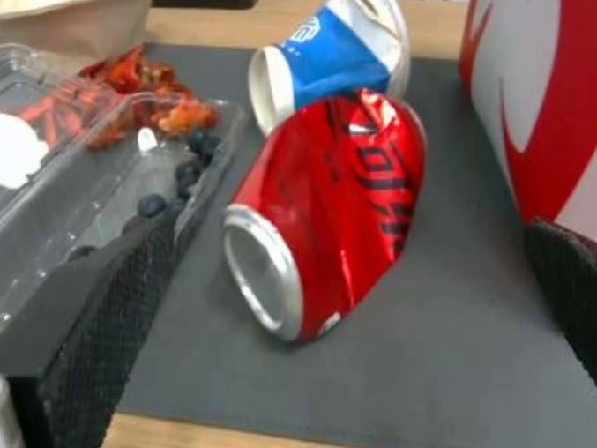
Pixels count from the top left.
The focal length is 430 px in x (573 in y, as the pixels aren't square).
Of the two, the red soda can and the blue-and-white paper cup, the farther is the blue-and-white paper cup.
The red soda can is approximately 3.9 inches in width.
